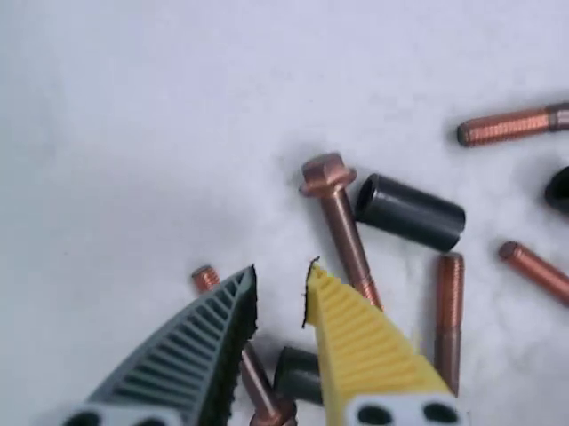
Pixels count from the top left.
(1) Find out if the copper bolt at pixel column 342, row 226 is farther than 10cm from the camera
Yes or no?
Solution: yes
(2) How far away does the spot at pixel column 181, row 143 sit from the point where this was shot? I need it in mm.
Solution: It's roughly 151mm from the lens.
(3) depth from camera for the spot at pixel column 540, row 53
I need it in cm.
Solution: Maybe 14.4cm.
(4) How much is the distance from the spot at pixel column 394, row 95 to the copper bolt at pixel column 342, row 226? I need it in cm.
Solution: Roughly 5.2cm.
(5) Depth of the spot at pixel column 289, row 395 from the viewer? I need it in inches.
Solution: Maybe 6.1in.
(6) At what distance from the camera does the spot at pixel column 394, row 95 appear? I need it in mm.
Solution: 147mm from the camera.
